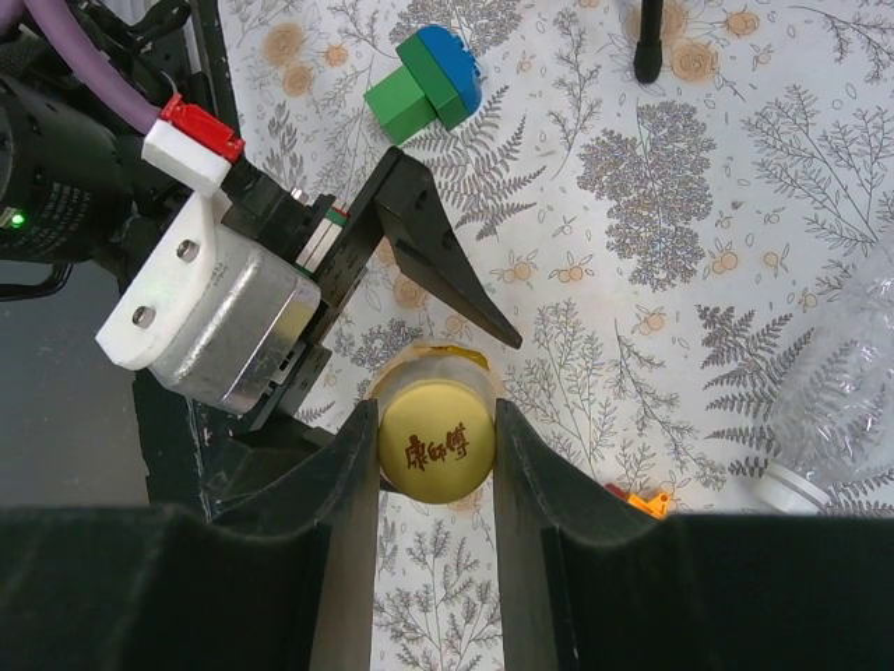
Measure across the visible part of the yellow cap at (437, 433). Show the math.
Physical size: about 3.0 cm
Opposite edges: (437, 379), (437, 503)
Size in the image = 503 - 379 = 124 px
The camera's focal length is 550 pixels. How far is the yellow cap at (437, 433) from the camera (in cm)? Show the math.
Depth = focal length * physical size / size in the image = 550 * 3.0 / 124 = 13.3 cm
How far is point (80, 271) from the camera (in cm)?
49.8
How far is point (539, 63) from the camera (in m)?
0.402
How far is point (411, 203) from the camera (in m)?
0.199
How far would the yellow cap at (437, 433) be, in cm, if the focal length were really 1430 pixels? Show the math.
Depth = focal length * physical size / size in the image = 1430 * 3.0 / 124 = 34.6 cm
